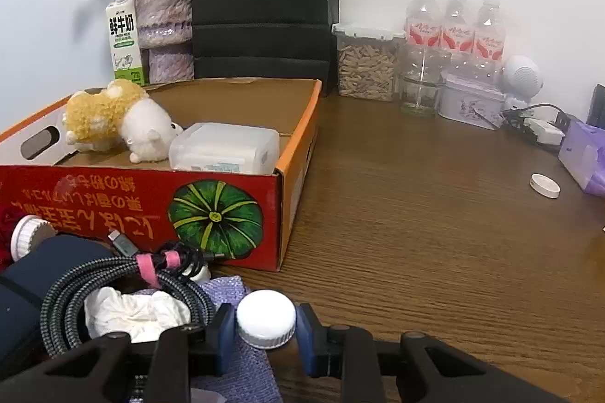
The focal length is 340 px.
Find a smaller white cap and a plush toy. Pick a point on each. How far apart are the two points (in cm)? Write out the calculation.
Smaller white cap: pixel (266, 318), depth ≈ 14.1 cm
Plush toy: pixel (117, 119), depth ≈ 34.1 cm
Gap across the image ≈ 22.8 cm
Depth gap = 34.1 − 14.1 = 20.0 cm
Straight-line distance = √(gap across the image² + depth gap²) = √(22.8² + 20.0²) = 30.3 cm
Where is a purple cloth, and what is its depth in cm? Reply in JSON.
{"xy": [237, 377], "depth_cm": 15.0}
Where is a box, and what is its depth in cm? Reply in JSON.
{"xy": [127, 207], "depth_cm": 21.0}
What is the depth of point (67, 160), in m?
0.384
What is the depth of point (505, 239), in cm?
23.8
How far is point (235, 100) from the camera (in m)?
0.383
